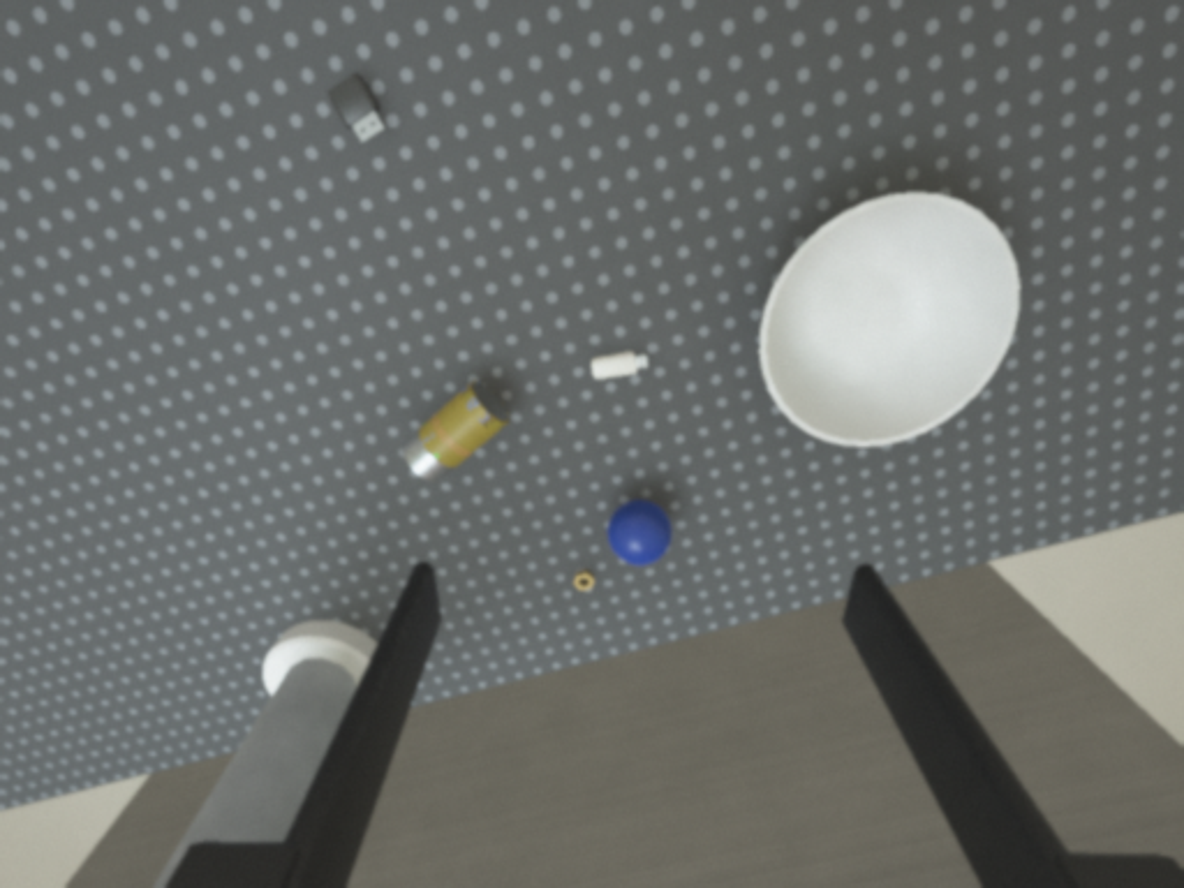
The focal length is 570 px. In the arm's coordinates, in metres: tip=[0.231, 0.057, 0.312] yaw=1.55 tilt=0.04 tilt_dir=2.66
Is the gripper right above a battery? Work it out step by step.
Battery: at (456, 431)
Spot straight below the gripper: (612, 358)
Offset right in the image ≈ -0.092 m
Offset up in the image ≈ -0.036 m
Image right, in the arm's axes = (cos(yaw), sin(yaw)) = (cos(1.55), sin(1.55)) = (0.021, 1.000)
Image up, in the arm's axes = (-sin(yaw), cos(yaw)) = (-1.000, 0.021)
Move = offset right * image right + offset up * image up = -0.092 * (0.021, 1.000) + (-0.036) * (-1.000, 0.021) = (0.034, -0.093) m
New position = tip + move = (0.231, 0.057) + (0.034, -0.093) = (0.265, -0.036) m
Distance to move = sqrt(0.034^2 + (-0.093)^2) = 0.099 m
Lined up (within 0.02 m)? 0.099 >= 0.02, so no
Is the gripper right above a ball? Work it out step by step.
Ball: at (639, 533)
Spot straight below the gripper: (612, 358)
Offset right in the image ≈ 0.016 m
Offset up in the image ≈ -0.103 m
Image right, in the arm's axes = (cos(yaw), sin(yaw)) = (cos(1.55), sin(1.55)) = (0.021, 1.000)
Image up, in the arm's axes = (-sin(yaw), cos(yaw)) = (-1.000, 0.021)
Move = offset right * image right + offset up * image up = 0.016 * (0.021, 1.000) + (-0.103) * (-1.000, 0.021) = (0.103, 0.014) m
New position = tip + move = (0.231, 0.057) + (0.103, 0.014) = (0.334, 0.071) m
Distance to move = sqrt(0.103^2 + 0.014^2) = 0.104 m
Lined up (within 0.02 m)? 0.104 >= 0.02, so no
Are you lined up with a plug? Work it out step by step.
Plug: at (618, 364)
Spot straight below the gripper: (612, 358)
Offset right in the image ≈ 0.004 m
Offset up in the image ≈ -0.003 m
Image right, in the arm's axes = (cos(yaw), sin(yaw)) = (cos(1.55), sin(1.55)) = (0.021, 1.000)
Image up, in the arm's axes = (-sin(yaw), cos(yaw)) = (-1.000, 0.021)
Move = offset right * image right + offset up * image up = 0.004 * (0.021, 1.000) + (-0.003) * (-1.000, 0.021) = (0.003, 0.004) m
New position = tip + move = (0.231, 0.057) + (0.003, 0.004) = (0.234, 0.061) m
Distance to move = sqrt(0.003^2 + 0.004^2) = 0.005 m
Lined up (within 0.02 m)? 0.005 < 0.02, so yes
